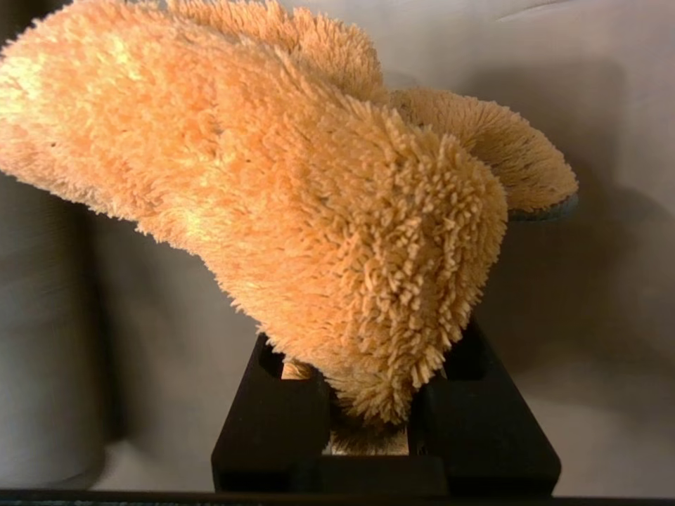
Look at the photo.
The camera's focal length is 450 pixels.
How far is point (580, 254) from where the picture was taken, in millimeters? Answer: I'd say 160 millimeters.
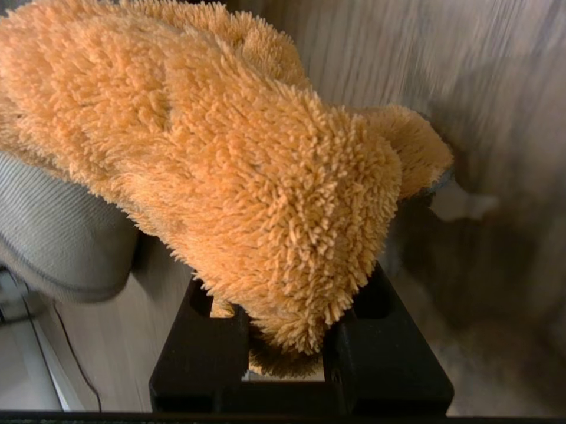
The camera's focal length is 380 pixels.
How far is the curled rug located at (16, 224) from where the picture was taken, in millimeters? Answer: I'd say 284 millimeters.
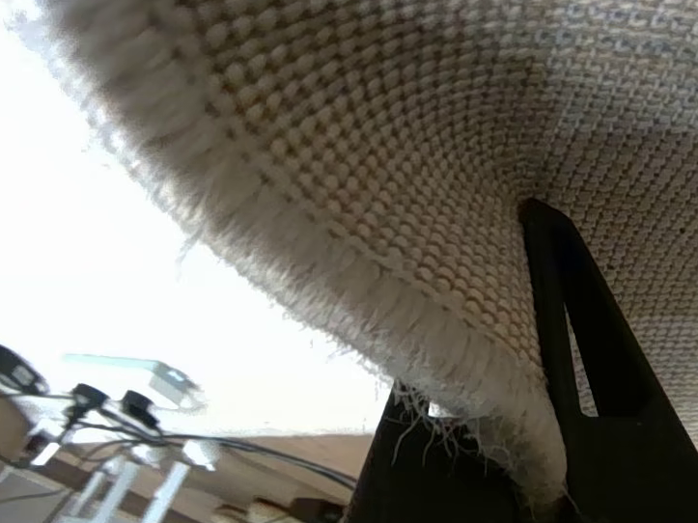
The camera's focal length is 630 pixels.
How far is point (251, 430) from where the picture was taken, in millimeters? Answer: I'd say 791 millimeters.
